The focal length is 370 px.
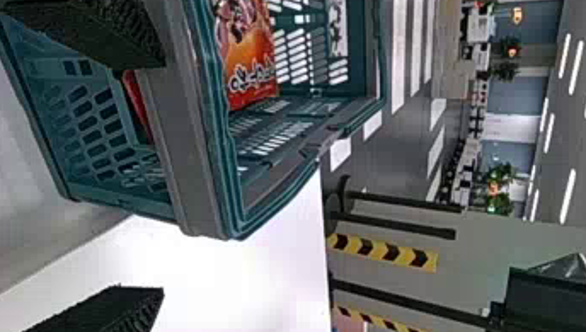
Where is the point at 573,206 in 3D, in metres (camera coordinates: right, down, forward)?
(5.407, 0.792, 6.895)

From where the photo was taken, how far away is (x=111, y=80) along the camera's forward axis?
0.656 feet

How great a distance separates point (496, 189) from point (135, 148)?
437.60 inches

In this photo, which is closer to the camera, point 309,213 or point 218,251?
point 218,251

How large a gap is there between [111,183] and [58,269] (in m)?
0.08

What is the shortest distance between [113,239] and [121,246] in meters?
0.01

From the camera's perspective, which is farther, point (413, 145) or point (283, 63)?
point (413, 145)

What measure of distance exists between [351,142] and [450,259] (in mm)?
1176

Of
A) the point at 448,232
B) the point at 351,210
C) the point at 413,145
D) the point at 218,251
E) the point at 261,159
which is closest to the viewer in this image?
the point at 261,159

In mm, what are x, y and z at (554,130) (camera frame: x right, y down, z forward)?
(6961, -952, 9596)

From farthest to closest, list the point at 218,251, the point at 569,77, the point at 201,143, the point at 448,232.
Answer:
the point at 569,77
the point at 448,232
the point at 218,251
the point at 201,143

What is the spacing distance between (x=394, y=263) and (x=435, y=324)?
523mm

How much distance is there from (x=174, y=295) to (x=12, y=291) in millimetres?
168

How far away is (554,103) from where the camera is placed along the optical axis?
1021.2 centimetres

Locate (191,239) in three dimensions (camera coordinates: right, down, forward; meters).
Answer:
(-0.110, 0.080, 0.403)

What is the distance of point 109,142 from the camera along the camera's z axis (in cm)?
23.2

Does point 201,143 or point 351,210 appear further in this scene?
point 351,210

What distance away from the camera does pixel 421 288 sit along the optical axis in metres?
2.48

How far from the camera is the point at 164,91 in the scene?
0.18 meters

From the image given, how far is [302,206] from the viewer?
2.101 feet

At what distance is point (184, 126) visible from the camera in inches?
7.21

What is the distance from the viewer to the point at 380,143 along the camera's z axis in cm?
379.9

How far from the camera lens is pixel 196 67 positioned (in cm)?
16.9
